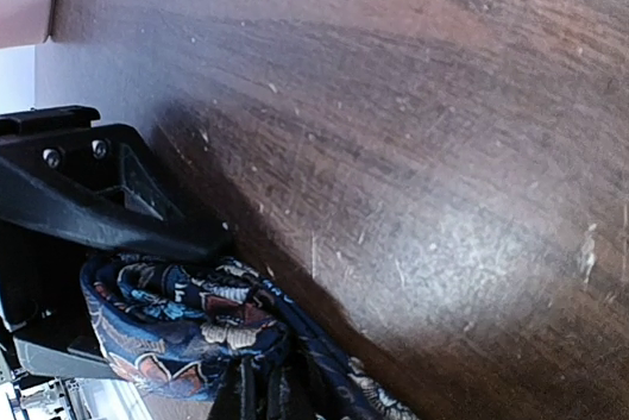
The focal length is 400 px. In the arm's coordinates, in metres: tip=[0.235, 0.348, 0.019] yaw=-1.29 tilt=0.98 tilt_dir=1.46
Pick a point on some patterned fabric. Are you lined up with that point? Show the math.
Patterned fabric: pixel (173, 324)
Spot straight below the gripper: (263, 374)
Error right in the picture ≈ -0.009 m
Error up in the picture ≈ 0.017 m
Picture right, in the arm's axes = (cos(yaw), sin(yaw)) = (cos(-1.29), sin(-1.29)) = (0.277, -0.961)
Picture up, in the arm's axes = (-sin(yaw), cos(yaw)) = (0.961, 0.277)
Move = error right · picture right + error up · picture up = -0.009 · (0.277, -0.961) + 0.017 · (0.961, 0.277) = (0.014, 0.013) m
Goal = tip + move = (0.235, 0.348) + (0.014, 0.013) = (0.249, 0.361) m
Distance to move = √(0.014² + 0.013²) = 0.019 m
Lined up (within 0.02 m)? 0.019 < 0.02, so yes
